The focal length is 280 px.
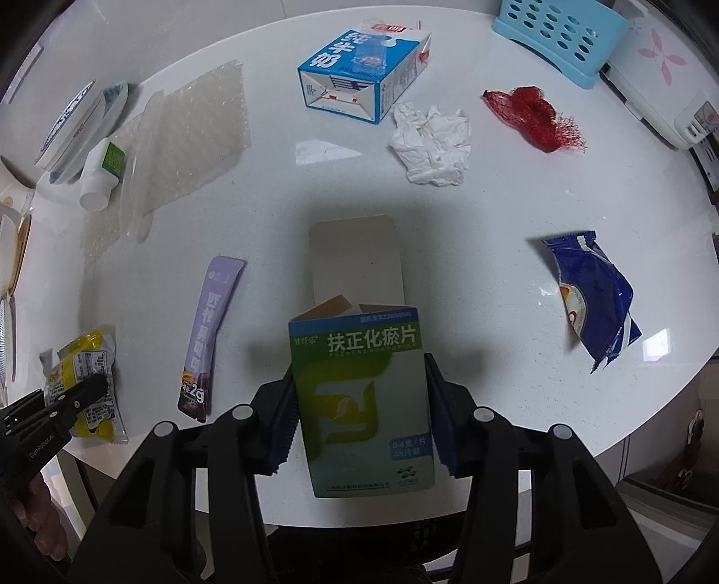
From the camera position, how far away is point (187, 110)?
192mm

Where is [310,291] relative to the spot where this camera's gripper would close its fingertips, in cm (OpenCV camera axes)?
(-3.2, -3.7, 2.2)

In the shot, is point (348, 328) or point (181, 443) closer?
point (181, 443)

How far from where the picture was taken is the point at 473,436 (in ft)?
0.225

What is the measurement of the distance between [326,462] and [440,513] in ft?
0.322

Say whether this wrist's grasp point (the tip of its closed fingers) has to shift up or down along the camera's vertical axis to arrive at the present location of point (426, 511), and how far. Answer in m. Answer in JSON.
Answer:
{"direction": "down", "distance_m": 0.092}

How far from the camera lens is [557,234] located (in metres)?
0.151

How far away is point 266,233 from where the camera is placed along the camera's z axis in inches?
6.28

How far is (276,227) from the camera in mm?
160

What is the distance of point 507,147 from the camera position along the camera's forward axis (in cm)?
16.6

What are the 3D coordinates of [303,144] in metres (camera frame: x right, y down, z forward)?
(-0.044, -0.104, 0.172)

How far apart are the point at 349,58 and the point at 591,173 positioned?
0.698 ft

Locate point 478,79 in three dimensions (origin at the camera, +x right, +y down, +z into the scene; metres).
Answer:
(0.103, -0.197, 0.184)

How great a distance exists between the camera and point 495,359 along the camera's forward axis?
13.9 centimetres

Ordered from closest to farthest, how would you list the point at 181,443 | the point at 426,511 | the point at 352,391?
the point at 181,443 → the point at 352,391 → the point at 426,511

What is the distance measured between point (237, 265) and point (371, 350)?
10.5 cm

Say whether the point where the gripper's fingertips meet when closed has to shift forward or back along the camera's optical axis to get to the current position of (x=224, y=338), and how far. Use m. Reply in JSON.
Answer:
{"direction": "forward", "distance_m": 0.019}

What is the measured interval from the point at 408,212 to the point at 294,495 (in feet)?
0.603

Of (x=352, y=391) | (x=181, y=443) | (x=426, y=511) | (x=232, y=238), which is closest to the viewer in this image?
(x=181, y=443)

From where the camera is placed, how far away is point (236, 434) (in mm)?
64

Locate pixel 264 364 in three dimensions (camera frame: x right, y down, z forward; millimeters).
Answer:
(-57, 40, 144)

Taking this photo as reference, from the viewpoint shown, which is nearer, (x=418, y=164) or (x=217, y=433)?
(x=217, y=433)

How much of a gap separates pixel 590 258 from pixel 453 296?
84mm

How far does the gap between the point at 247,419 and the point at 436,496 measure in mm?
123

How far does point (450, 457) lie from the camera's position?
6.8 cm

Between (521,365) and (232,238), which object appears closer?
(521,365)

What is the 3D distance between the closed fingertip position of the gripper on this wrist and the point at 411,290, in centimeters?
4.8
